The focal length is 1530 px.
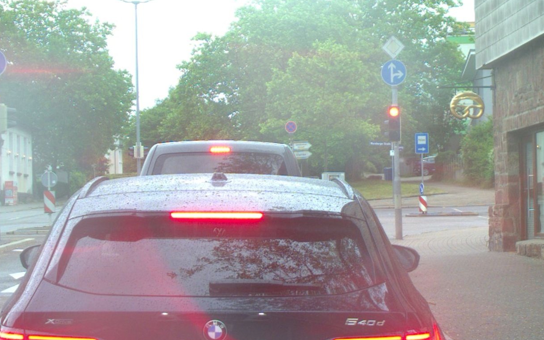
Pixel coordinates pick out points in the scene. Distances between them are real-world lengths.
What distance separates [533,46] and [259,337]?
19052mm

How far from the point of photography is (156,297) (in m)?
5.29

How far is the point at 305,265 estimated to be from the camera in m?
5.33

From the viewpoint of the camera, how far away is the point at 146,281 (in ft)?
17.5

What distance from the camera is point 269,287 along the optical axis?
5280mm

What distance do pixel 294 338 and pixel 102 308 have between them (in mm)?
681

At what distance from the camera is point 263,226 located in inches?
215

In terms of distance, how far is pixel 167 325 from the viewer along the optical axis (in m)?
5.29

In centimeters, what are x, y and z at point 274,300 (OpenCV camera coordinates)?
(1, 45, 530)

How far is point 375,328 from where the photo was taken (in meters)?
5.32

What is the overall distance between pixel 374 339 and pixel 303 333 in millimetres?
250

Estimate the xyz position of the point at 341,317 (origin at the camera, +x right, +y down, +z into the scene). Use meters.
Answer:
(0.25, 0.52, 5.37)

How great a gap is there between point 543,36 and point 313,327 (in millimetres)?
18386

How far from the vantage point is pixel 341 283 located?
17.4ft

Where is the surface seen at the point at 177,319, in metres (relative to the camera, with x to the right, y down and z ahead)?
(-0.33, 0.51, 5.26)

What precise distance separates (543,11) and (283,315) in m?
18.3

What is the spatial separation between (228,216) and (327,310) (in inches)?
18.7

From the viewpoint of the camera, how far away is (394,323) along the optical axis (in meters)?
5.32
